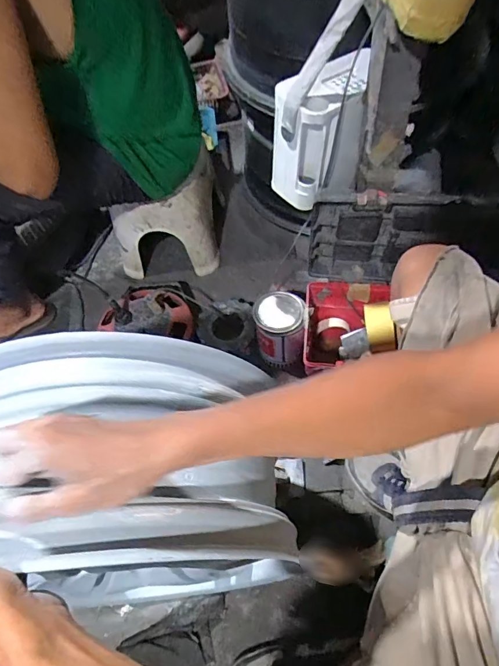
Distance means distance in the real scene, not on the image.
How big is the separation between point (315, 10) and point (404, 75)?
31.5 centimetres

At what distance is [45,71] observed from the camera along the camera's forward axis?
0.64 meters

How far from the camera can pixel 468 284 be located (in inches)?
19.55

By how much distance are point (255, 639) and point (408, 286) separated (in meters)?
0.58

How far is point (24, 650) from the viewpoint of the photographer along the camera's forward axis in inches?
8.99

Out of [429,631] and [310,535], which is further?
[310,535]

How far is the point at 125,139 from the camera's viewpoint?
2.485ft

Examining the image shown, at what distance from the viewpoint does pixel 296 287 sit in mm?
997

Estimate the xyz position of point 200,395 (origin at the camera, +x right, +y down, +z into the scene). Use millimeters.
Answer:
(-49, 72, 424)

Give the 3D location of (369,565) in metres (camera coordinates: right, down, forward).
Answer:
(0.196, 0.381, 0.602)

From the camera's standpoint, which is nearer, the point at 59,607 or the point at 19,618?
the point at 19,618

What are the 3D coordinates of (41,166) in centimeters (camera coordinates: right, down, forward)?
(-27.5, -20.9, 60.6)

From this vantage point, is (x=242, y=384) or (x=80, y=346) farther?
(x=242, y=384)

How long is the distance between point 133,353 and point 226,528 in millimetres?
192

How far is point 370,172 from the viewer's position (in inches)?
26.26

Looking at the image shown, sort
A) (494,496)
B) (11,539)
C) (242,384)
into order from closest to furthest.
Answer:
1. (11,539)
2. (494,496)
3. (242,384)

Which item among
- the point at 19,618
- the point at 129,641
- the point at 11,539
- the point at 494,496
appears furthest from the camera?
the point at 129,641

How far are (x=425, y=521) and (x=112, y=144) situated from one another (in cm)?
73.5

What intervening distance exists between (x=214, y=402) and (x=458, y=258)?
362 mm

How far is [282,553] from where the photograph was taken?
0.36 m

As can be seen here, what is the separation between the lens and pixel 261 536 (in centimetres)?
36.9

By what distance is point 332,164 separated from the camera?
0.68m

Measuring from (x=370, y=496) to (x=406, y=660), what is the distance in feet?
1.15
